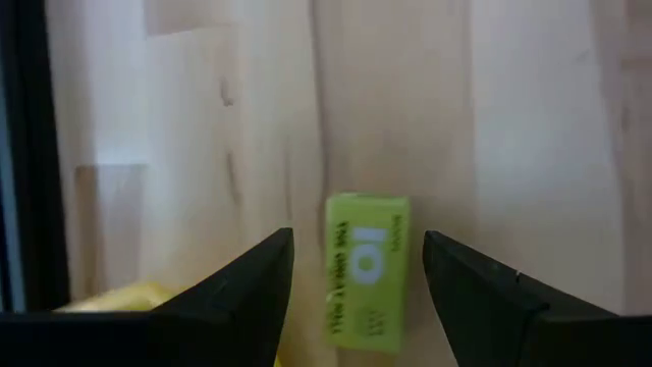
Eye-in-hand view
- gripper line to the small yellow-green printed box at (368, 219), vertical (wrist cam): 0.7 cm up.
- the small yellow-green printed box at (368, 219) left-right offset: 0.3 cm right.
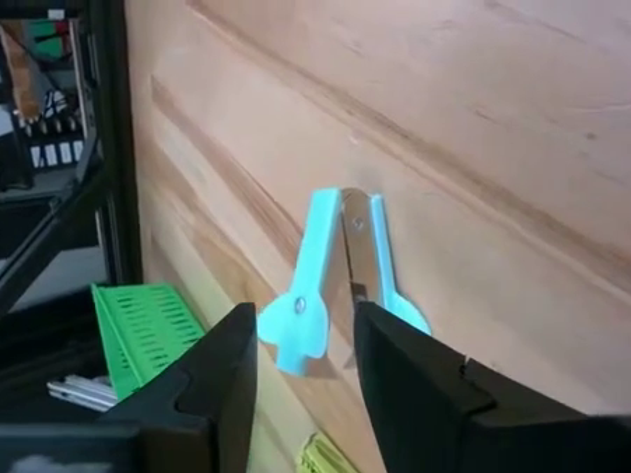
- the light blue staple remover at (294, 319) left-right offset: 0.5 cm left.
